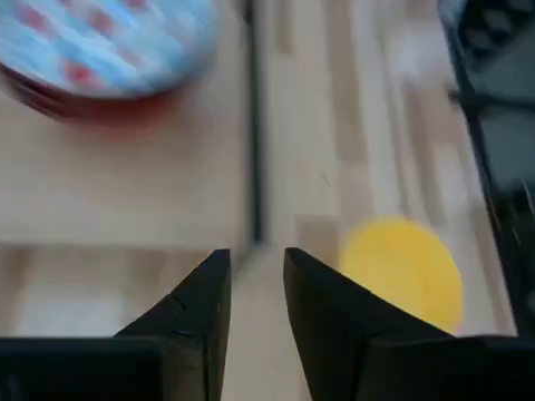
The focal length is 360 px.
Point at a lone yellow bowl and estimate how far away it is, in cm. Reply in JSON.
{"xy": [401, 273], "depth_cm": 36.9}
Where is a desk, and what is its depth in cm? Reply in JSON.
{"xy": [315, 111], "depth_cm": 45.4}
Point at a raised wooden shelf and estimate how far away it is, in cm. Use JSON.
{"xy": [36, 177], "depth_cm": 22.7}
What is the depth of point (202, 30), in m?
0.21
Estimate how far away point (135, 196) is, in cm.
22.9
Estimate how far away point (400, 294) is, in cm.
36.0
